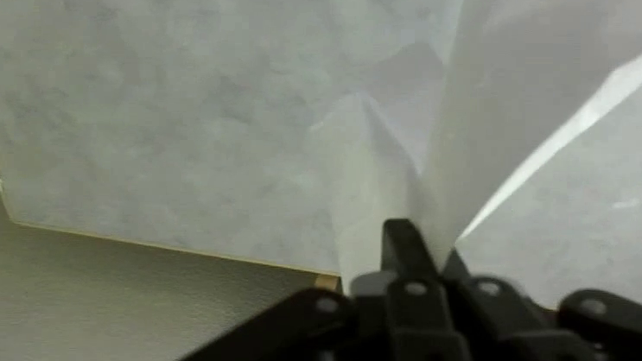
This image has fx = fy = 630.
The spot at pixel <300, 278> and the spot at pixel <276, 48>: which one is nearer to the camera? Use a full sentence. -> In the comparison between the spot at pixel <300, 278> and the spot at pixel <276, 48>, the closer to the camera is the spot at pixel <276, 48>.
I want to know how far the spot at pixel <581, 351> is from the camera. Use a full sentence. -> From the viewpoint of this photo, the spot at pixel <581, 351> is 4.0 in away.
What is the true 3D distance from the spot at pixel <14, 300> to the spot at pixel <300, 278>? Use a full sentence. -> The segment joining the spot at pixel <14, 300> and the spot at pixel <300, 278> has a length of 15.1 in.
Distance of the spot at pixel <609, 308> from the lens? Use a full sentence. -> The spot at pixel <609, 308> sits 4.7 in from the camera.
From this vantage point, how far off is the spot at pixel <14, 300>? Use a full sentence. -> Judging by eye, the spot at pixel <14, 300> is 32.9 in from the camera.
